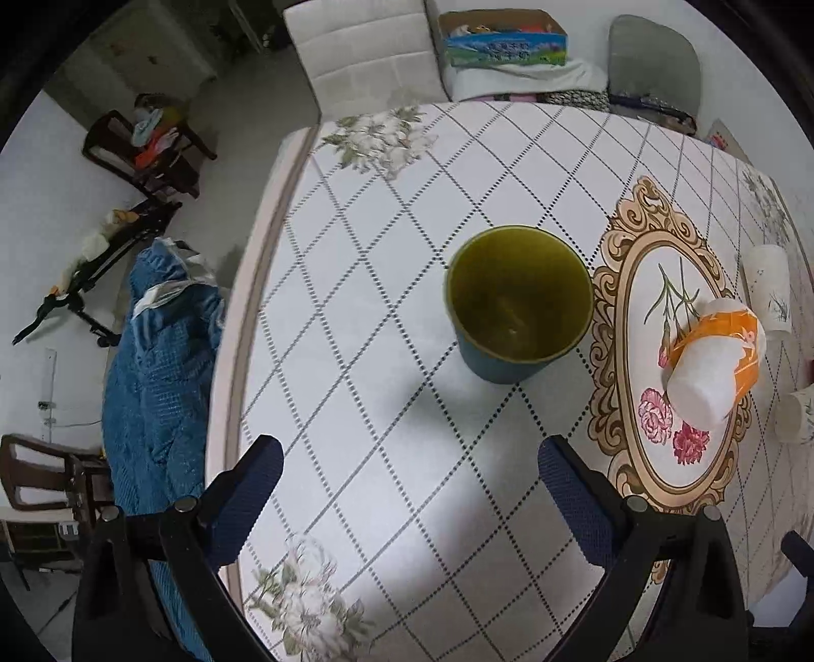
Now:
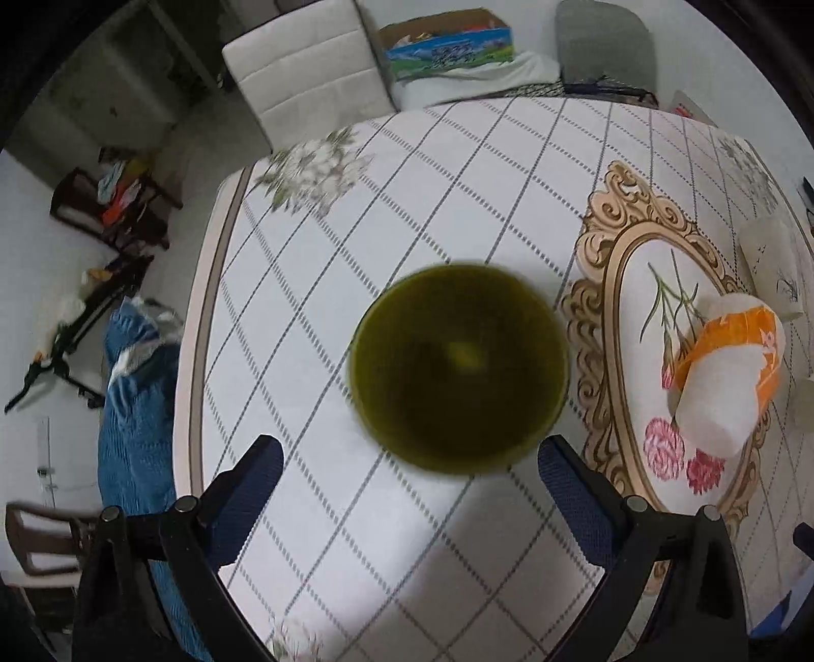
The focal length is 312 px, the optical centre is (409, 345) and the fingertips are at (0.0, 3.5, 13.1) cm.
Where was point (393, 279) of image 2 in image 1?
[450, 241]
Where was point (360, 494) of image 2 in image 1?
[400, 417]
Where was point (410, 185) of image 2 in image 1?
[469, 167]
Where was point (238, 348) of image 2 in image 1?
[300, 283]
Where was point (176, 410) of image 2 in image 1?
[223, 334]
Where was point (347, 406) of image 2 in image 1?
[401, 339]
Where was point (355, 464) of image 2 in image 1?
[401, 391]
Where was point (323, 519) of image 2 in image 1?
[363, 437]
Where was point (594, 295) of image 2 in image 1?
[611, 281]
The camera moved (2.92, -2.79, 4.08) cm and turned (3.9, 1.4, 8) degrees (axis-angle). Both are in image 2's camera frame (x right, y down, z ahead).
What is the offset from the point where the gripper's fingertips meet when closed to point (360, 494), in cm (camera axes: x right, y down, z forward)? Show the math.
Same point in image 1: (400, 417)
Lens distortion: too large to triangulate
Depth ≈ 18.4 cm
Right of the camera ≈ -3.1 cm
Down from the camera ≈ 9.6 cm
From the fingertips = (right, down, depth) - fingertips = (-3.1, 9.6, 18.4) - (0.0, 3.5, 13.1) = (-3.1, 6.1, 5.3) cm
Would the fingertips close on that exact spot? no
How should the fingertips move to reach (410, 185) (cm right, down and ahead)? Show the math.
Same point in image 1: (469, 167)
Lens distortion: too large to triangulate
Depth ≈ 24.6 cm
Right of the camera ≈ 0.1 cm
Down from the camera ≈ -13.9 cm
From the fingertips = (right, down, depth) - fingertips = (0.1, -13.9, 24.6) - (0.0, 3.5, 13.1) = (0.1, -17.4, 11.5) cm
Would the fingertips close on that exact spot? no
